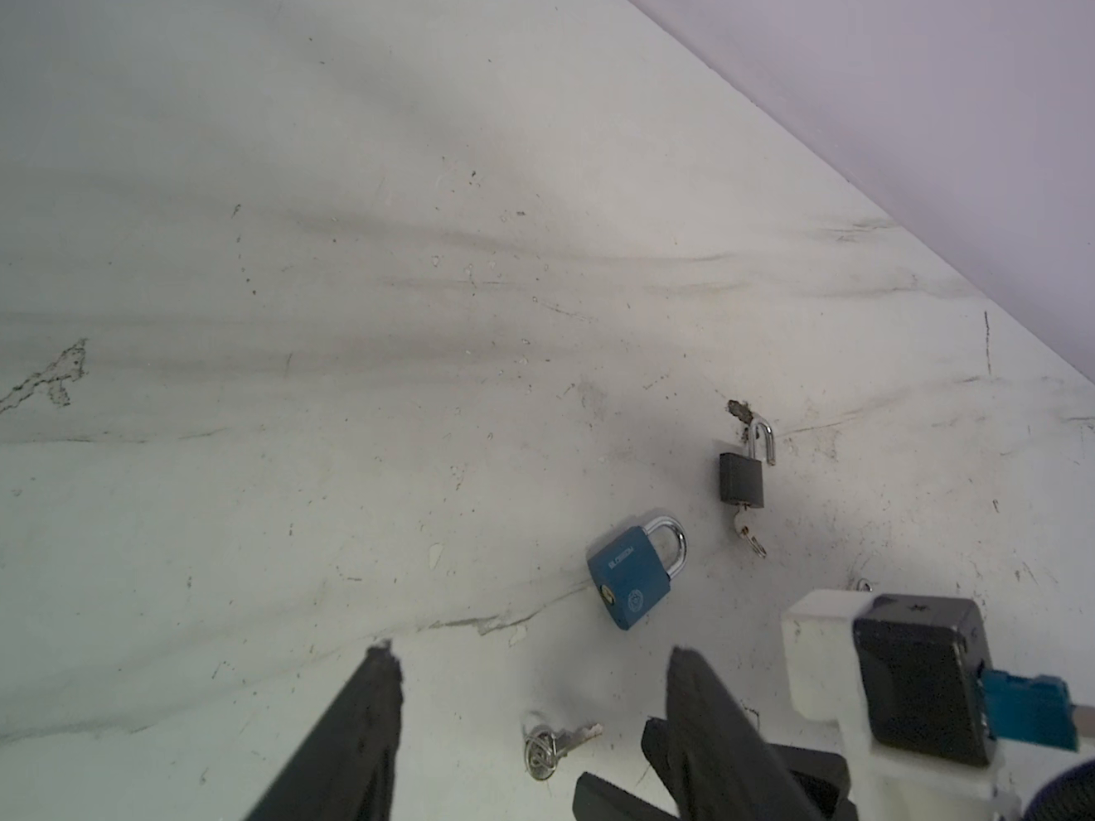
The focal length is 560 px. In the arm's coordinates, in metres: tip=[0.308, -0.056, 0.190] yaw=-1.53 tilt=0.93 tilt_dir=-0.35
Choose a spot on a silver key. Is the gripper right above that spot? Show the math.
Silver key: at (548, 743)
Spot straight below the gripper: (347, 632)
Error right in the image ≈ 0.096 m
Error up in the image ≈ -0.048 m
Image right, in the arm's axes = (cos(yaw), sin(yaw)) = (cos(-1.53), sin(-1.53)) = (0.041, -0.999)
Image up, in the arm's axes = (-sin(yaw), cos(yaw)) = (0.999, 0.041)
Move = error right · image right + error up · image up = 0.096 · (0.041, -0.999) + (-0.048) · (0.999, 0.041) = (-0.044, -0.098) m
New position = tip + move = (0.308, -0.056) + (-0.044, -0.098) = (0.264, -0.154) m
Distance to move = √((-0.044)² + (-0.098)²) = 0.107 m
Lined up (within 0.02 m)? 0.107 ≥ 0.02, so no
